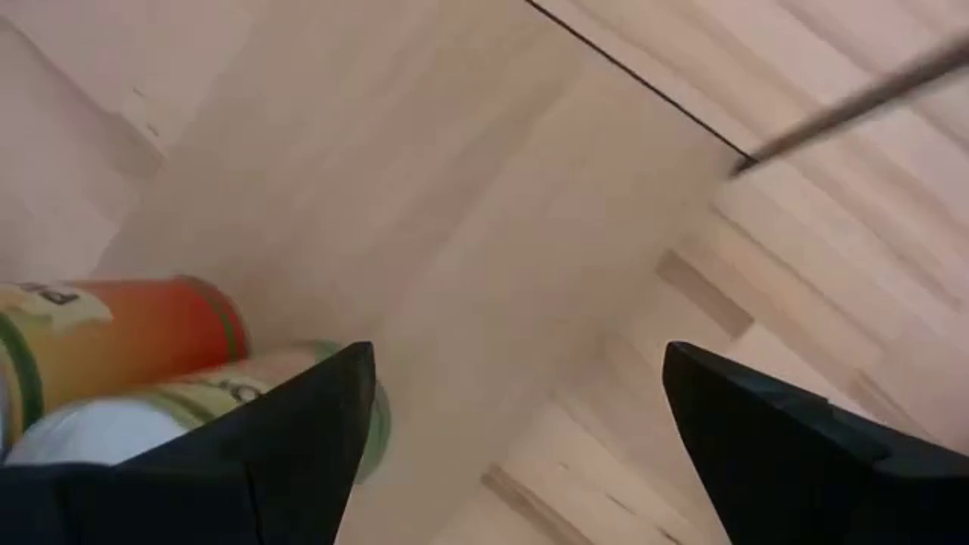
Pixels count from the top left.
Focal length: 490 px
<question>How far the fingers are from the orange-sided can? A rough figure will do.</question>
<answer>About 14 centimeters.</answer>
